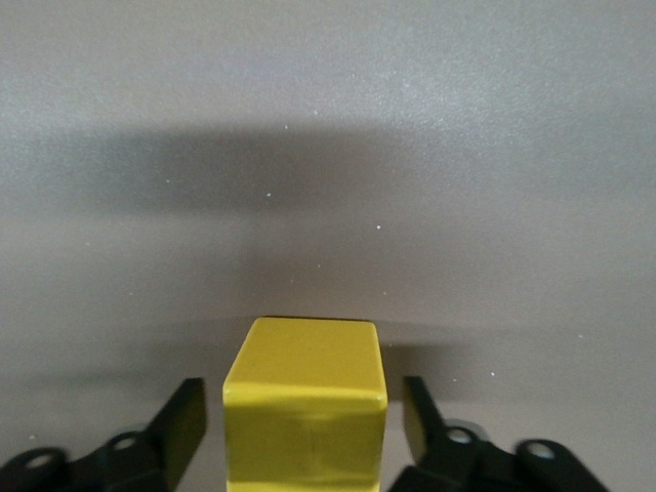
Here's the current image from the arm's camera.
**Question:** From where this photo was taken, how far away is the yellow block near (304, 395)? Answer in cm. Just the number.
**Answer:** 11.9

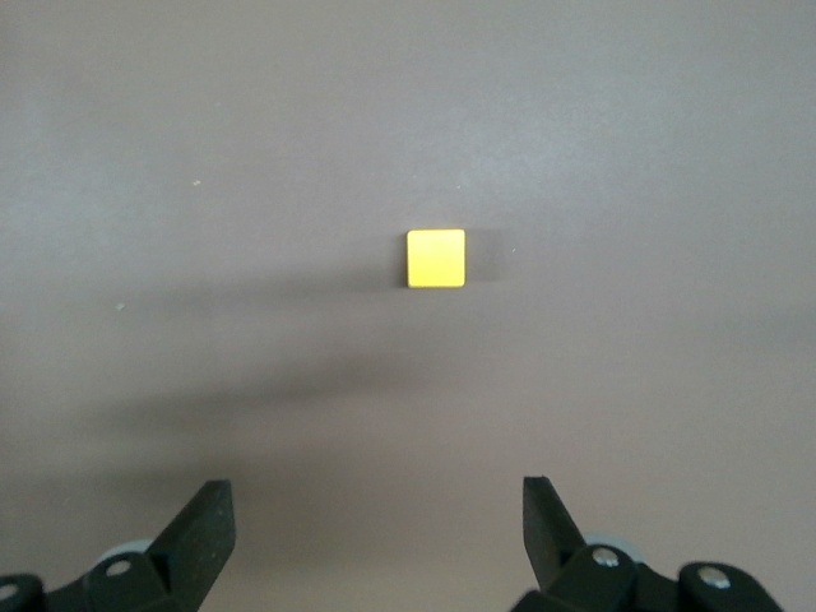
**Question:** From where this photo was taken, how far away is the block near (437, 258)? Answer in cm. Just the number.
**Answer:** 46.5

